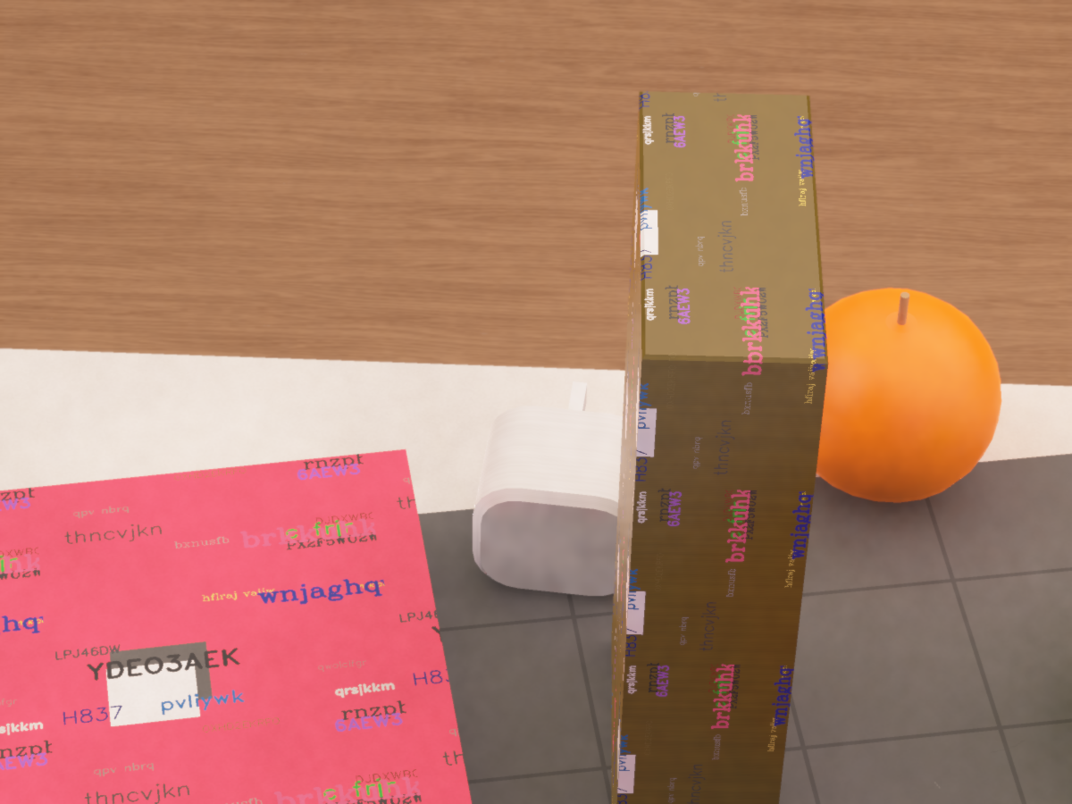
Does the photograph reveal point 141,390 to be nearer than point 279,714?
No

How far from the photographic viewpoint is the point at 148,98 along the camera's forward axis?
2.393m

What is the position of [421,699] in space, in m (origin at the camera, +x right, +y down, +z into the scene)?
(-0.029, 0.076, 0.816)

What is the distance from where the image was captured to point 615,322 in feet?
7.304

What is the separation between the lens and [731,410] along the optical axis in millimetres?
683

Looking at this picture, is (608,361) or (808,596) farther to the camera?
(608,361)

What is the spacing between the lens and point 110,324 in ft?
7.271

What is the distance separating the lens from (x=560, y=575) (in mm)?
875

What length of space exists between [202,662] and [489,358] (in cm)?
137.9

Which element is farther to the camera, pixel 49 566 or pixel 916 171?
pixel 916 171

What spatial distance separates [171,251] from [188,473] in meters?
1.415

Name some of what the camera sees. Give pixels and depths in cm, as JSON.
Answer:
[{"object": "charger", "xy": [550, 498], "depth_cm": 85.6}]

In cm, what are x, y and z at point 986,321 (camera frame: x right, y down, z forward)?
(31.5, -5.7, 223.4)

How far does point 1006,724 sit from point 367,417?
0.209 m

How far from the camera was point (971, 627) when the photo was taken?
0.877 m

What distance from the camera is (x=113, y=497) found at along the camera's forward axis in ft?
2.838

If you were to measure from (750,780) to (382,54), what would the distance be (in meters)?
1.711

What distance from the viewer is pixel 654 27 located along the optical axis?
2465 mm
